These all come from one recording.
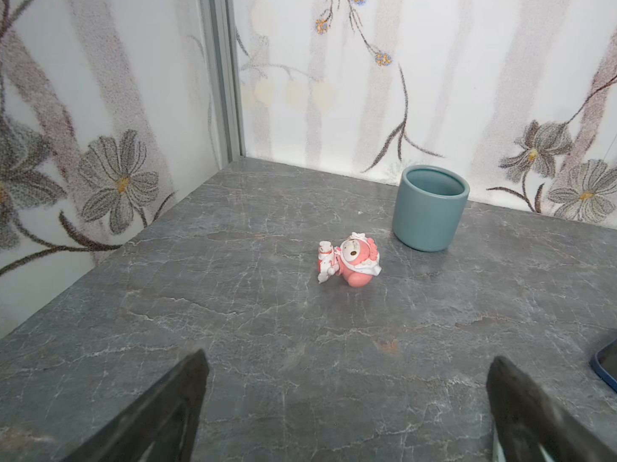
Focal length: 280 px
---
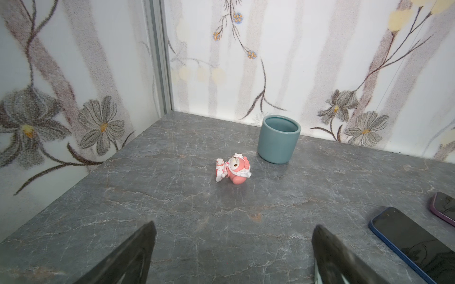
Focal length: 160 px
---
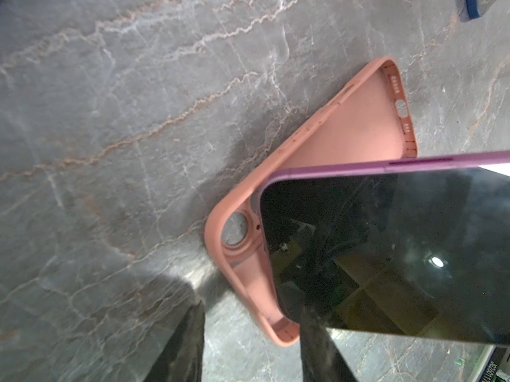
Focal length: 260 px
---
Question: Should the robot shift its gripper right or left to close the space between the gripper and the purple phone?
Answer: right

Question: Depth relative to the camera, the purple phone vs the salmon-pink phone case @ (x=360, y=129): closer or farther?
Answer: closer

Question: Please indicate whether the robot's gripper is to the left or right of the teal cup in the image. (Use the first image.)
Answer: left

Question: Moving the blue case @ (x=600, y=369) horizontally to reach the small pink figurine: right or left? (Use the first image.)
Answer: left

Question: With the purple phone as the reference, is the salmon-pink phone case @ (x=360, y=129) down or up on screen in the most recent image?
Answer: up

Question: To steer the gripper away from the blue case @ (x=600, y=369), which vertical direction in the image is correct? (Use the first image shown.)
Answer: up

